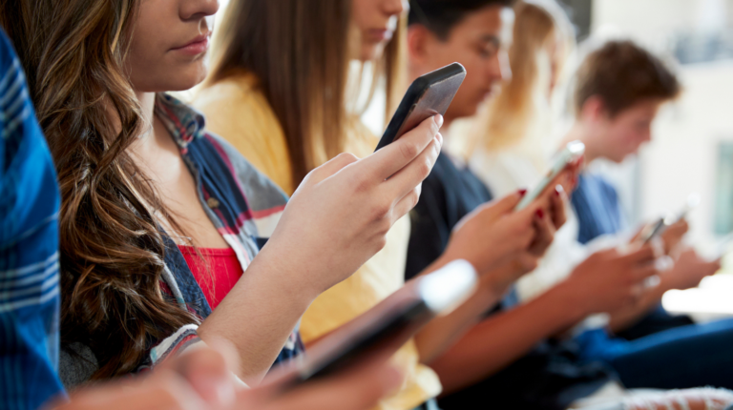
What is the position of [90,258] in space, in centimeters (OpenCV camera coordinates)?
(-23, 5, 51)

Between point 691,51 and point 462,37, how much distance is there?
15.4 ft

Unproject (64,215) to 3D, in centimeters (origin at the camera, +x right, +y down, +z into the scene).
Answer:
(-26, 1, 52)

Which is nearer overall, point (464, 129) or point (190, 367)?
point (190, 367)

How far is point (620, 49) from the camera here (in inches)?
79.0

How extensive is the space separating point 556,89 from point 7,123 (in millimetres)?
2103

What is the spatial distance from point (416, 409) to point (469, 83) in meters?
0.74

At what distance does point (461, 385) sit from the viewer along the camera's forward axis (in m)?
1.25

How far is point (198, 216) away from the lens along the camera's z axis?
0.67 meters

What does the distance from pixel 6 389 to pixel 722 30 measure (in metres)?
5.89

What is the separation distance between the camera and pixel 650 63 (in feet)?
6.43

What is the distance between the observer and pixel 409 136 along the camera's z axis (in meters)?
0.54

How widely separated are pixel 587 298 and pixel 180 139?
99 centimetres

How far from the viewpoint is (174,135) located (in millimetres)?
723

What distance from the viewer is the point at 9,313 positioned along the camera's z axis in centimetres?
32

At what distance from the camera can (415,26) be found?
1413mm

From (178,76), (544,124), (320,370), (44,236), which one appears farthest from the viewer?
(544,124)

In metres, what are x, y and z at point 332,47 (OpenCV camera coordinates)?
(-0.05, -0.25, 0.97)

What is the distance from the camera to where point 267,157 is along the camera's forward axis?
0.92 metres

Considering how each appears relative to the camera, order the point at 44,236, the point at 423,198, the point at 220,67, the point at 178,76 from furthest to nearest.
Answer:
the point at 423,198 > the point at 220,67 > the point at 178,76 > the point at 44,236

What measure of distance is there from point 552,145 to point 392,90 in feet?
3.58

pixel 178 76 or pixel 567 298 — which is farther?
pixel 567 298

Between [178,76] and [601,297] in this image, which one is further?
[601,297]
